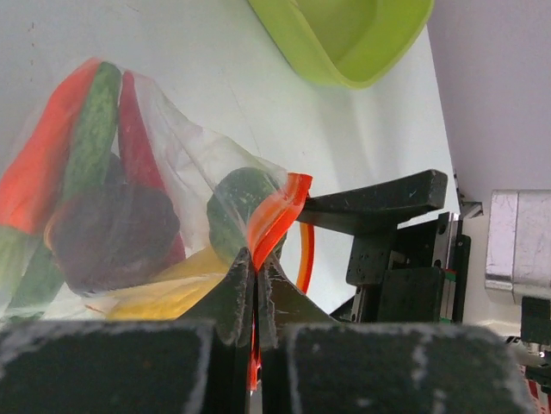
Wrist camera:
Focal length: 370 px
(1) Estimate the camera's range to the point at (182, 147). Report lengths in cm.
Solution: 38.2 centimetres
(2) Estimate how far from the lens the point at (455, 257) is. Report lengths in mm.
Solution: 201 millimetres
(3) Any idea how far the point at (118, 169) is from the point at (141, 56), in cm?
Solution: 11.7 centimetres
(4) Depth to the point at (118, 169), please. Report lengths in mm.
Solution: 349 millimetres
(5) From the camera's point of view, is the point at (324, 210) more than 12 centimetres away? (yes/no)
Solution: yes
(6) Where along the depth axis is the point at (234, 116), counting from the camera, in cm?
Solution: 43.1 centimetres
